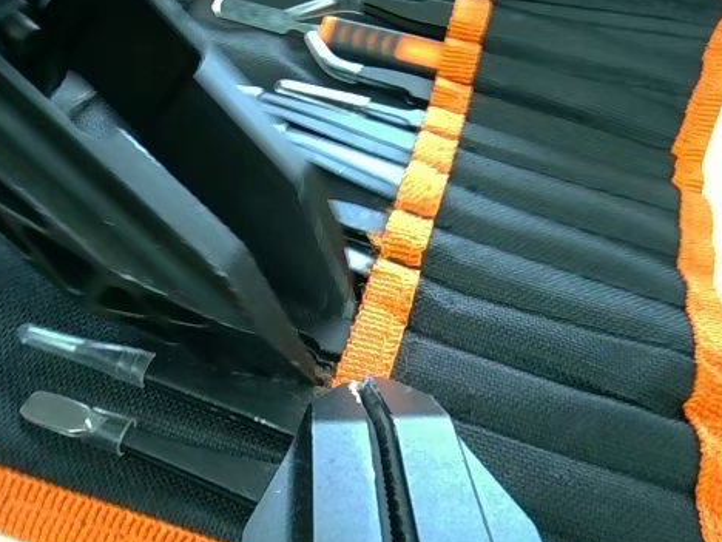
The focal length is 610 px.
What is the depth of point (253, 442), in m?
0.113
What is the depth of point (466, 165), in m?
0.159
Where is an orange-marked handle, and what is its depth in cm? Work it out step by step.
Pixel: (360, 42)
Endpoints: (319, 33), (440, 60)
Apparent size = sqrt((440 - 319)^2 + (60 - 33)^2) = 124 px
True size ≈ 3.8 cm
Depth = focal length * true size / apparent size = 610 * 3.8 / 124 = 18.7 cm
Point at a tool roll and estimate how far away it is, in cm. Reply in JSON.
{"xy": [539, 294], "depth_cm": 13.5}
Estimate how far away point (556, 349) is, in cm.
12.7
